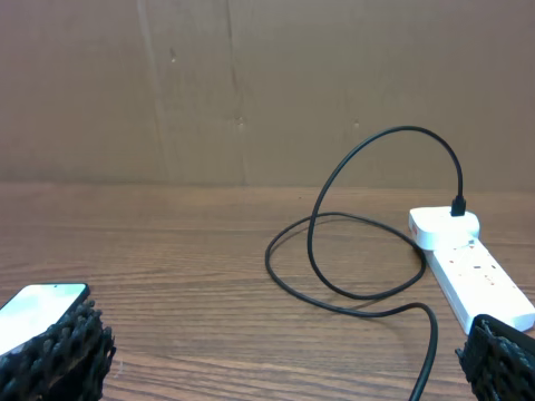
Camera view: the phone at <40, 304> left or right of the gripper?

It's left for the phone at <40, 304>.

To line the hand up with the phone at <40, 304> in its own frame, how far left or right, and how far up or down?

Move 26.3 cm left and 18.3 cm down.

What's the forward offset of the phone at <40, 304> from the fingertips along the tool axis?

It's 21.9 cm.

